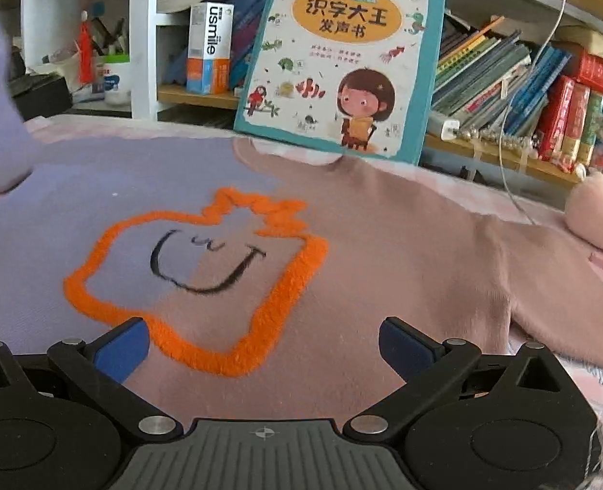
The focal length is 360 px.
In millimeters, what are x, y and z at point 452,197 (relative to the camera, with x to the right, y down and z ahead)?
(168, -51, 374)

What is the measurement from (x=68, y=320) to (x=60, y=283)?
0.114 ft

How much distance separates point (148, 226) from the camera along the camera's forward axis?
0.771 feet

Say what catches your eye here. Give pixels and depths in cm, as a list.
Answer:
- black smile [208, 291]: 19.5 cm

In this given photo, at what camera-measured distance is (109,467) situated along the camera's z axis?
41mm

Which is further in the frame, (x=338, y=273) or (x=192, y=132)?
(x=192, y=132)

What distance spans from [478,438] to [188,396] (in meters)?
0.12

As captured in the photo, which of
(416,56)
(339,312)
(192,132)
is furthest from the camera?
(192,132)

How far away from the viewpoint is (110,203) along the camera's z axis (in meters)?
0.26

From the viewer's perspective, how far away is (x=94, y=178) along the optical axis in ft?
0.96

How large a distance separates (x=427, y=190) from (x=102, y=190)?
0.30 meters

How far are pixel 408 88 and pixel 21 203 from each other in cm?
43.8

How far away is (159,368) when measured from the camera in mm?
147

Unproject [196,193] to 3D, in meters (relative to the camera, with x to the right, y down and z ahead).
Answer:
(-0.090, -0.044, 0.297)

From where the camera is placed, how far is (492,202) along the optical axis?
0.39 metres

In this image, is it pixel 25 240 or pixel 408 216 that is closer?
pixel 25 240

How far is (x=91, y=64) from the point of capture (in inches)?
20.33

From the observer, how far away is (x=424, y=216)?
0.994 ft
